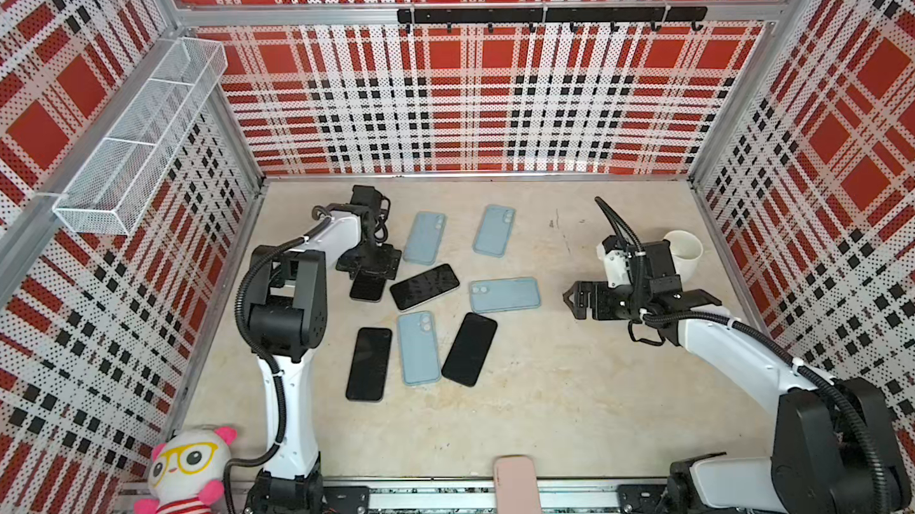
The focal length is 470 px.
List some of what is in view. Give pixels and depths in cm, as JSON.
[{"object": "black hook rail", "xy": [657, 16], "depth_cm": 89.6}, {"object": "white wire basket", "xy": [192, 84], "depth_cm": 80.7}]
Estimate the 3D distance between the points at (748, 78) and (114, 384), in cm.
135.4
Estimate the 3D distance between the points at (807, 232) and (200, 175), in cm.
124.9
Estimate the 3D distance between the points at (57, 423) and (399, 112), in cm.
84.3
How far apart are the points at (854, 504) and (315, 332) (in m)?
0.58
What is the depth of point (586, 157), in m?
1.26
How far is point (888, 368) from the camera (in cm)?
72.6
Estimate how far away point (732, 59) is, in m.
1.01
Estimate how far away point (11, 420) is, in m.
0.59
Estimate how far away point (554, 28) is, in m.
0.96
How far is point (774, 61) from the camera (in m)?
0.97
